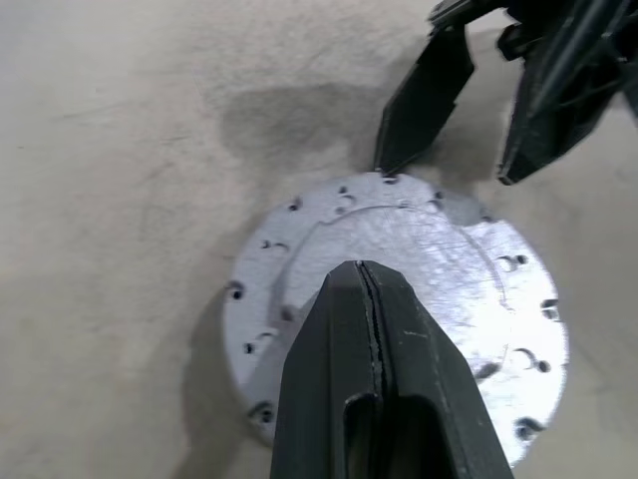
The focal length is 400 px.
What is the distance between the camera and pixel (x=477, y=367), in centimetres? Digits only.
10.2
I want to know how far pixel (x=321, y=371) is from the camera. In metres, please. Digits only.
0.062
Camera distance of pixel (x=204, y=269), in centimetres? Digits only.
15.0
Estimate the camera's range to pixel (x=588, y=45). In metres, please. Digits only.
0.104
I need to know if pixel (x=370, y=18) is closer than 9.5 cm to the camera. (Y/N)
N
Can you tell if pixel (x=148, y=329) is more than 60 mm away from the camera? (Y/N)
Y
